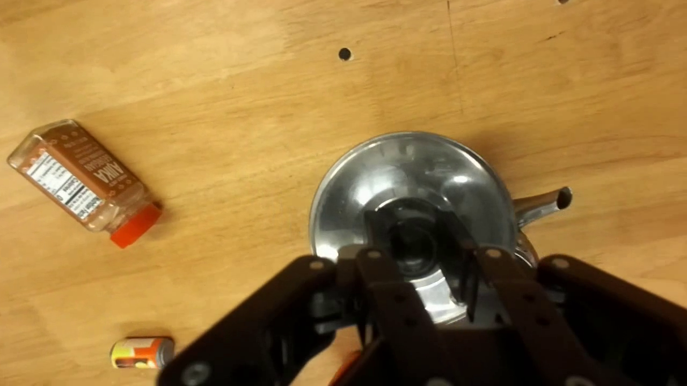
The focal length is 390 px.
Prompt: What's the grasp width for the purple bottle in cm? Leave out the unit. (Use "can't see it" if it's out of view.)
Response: can't see it

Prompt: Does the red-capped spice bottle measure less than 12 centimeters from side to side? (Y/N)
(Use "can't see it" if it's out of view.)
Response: Y

